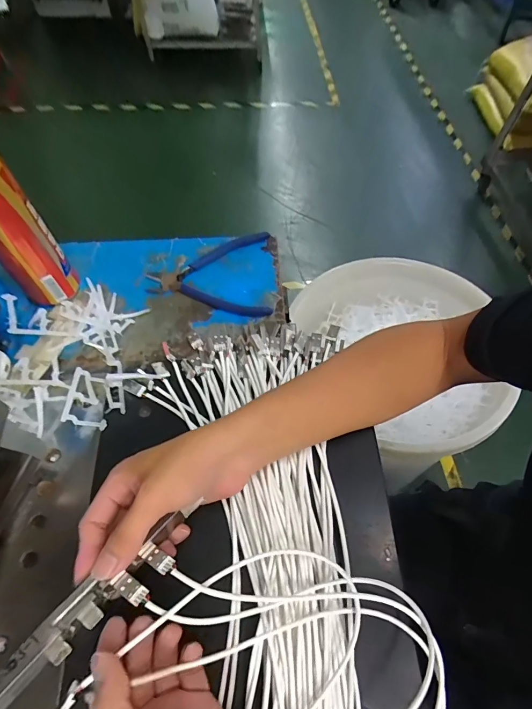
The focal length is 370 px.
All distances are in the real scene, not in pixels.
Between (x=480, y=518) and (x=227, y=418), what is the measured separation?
1.253 feet

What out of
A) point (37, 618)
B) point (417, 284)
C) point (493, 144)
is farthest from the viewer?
point (493, 144)

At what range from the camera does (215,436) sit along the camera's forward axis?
0.264 m

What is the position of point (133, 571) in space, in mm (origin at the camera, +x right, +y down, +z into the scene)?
(-90, 153, 245)

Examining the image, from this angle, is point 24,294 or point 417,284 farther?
point 417,284

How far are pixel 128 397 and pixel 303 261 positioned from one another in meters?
1.493

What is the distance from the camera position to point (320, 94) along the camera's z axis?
2.458 metres

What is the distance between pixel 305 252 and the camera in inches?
73.54

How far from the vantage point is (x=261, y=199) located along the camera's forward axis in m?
2.114

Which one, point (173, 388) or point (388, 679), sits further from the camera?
point (173, 388)

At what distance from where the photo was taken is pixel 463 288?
35.05 inches

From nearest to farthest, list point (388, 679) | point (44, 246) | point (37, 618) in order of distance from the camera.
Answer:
point (388, 679), point (37, 618), point (44, 246)

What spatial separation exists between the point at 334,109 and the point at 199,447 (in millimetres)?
2612

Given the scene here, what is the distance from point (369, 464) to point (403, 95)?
271.3cm

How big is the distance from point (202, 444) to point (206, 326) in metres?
0.200

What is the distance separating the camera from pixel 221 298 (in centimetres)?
45.4

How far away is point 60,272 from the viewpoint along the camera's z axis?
45.2 centimetres

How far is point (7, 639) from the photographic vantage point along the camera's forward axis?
0.268m

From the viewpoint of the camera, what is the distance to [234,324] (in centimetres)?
43.7

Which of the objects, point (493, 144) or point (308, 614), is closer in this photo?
point (308, 614)

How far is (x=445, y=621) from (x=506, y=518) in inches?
5.96

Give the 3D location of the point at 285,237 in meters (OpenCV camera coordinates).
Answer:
(0.113, -0.507, 1.899)

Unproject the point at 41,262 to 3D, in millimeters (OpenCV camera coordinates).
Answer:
(-220, -81, 433)
